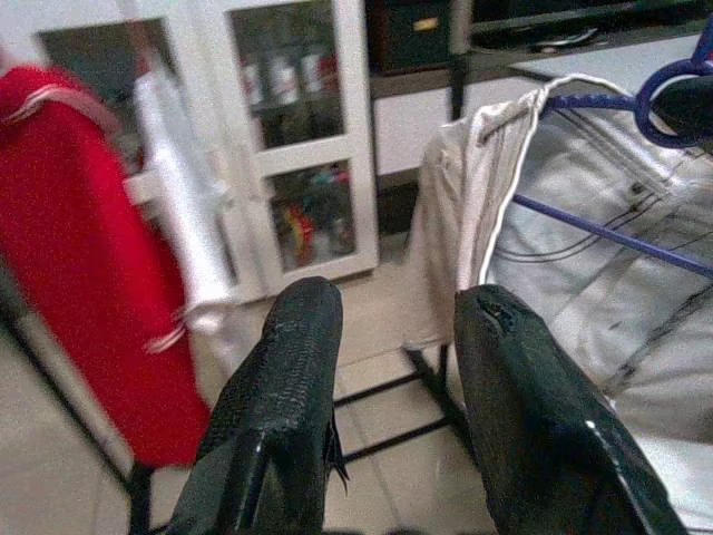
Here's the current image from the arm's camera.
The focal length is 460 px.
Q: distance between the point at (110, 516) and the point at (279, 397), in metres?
0.995 m
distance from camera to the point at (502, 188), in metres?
0.271 m
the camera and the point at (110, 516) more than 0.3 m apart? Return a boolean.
true
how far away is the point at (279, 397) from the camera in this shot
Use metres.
0.061 m
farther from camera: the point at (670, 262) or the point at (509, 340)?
the point at (670, 262)
